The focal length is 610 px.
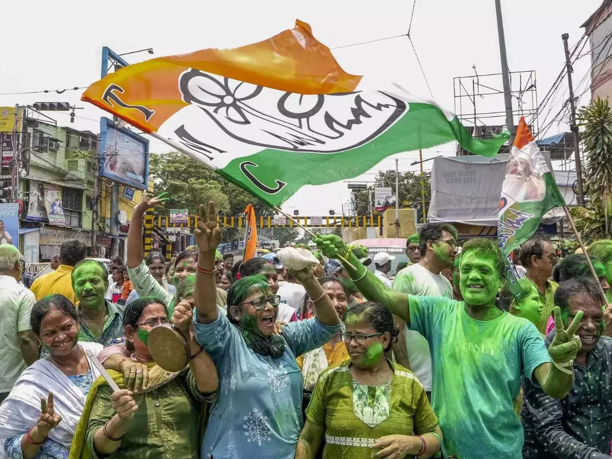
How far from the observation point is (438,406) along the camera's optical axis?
295cm

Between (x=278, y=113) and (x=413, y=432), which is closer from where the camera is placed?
(x=413, y=432)

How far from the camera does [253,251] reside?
6.83 m

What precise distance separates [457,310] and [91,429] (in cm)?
186

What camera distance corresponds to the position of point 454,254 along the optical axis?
14.3 feet

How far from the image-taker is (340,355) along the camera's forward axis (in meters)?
3.86

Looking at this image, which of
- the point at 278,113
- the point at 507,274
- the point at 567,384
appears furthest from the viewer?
the point at 278,113

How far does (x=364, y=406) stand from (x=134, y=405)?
1029 millimetres

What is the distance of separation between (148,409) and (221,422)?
379mm

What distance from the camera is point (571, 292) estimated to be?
10.0 feet

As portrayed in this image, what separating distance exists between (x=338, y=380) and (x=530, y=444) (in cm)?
107

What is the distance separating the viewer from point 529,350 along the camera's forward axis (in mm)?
2756

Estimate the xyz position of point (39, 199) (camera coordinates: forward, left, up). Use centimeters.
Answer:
(2938, 1293, 145)

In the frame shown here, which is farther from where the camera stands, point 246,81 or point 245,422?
point 246,81

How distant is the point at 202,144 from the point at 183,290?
2.95ft

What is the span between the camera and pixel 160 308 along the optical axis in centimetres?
319

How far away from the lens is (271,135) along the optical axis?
3.92 meters

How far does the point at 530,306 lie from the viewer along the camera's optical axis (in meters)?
4.32

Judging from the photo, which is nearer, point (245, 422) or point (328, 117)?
point (245, 422)

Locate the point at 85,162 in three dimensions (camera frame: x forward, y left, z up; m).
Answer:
(34.22, 12.44, 3.76)

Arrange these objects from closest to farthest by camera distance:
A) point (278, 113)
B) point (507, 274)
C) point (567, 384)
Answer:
point (567, 384) → point (507, 274) → point (278, 113)

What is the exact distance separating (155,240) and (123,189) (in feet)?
12.9

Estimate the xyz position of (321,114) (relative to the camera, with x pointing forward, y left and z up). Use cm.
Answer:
(415, -10, 79)
